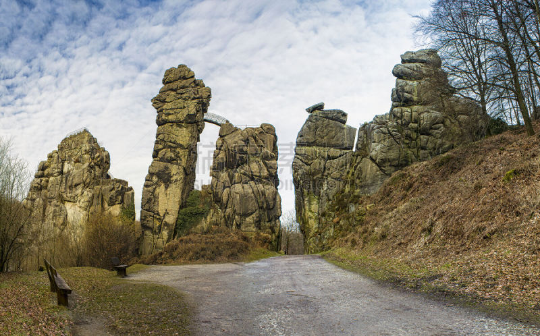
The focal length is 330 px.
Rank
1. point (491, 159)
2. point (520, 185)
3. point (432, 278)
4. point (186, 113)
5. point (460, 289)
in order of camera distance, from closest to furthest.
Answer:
point (460, 289) → point (432, 278) → point (520, 185) → point (491, 159) → point (186, 113)

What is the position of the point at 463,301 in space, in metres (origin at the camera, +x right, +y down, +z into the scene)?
(3.69, 2.56, 6.30)

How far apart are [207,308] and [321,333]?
10.8ft

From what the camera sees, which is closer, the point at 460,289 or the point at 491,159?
the point at 460,289

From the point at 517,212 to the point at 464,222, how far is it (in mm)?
1872

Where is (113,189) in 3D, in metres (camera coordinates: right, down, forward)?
(-22.99, 3.11, 48.34)

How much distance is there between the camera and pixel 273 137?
52500 millimetres

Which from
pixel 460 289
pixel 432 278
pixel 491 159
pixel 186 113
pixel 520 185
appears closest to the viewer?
pixel 460 289

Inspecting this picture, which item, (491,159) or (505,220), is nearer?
(505,220)

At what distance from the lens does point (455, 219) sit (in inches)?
464

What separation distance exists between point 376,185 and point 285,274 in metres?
23.3

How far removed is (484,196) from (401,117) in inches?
976

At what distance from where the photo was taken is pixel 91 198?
157ft

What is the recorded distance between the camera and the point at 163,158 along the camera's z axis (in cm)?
4797

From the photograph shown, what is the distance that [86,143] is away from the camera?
51.8 metres

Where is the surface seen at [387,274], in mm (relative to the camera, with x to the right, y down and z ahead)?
(3759, 3393, 10531)

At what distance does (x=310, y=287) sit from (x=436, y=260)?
13.4 feet

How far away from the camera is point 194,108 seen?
49625mm

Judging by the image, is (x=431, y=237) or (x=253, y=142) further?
(x=253, y=142)

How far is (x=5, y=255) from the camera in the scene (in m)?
11.6

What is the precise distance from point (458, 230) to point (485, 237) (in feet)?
4.99

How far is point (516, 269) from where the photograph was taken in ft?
22.8

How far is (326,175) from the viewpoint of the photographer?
42.4 meters
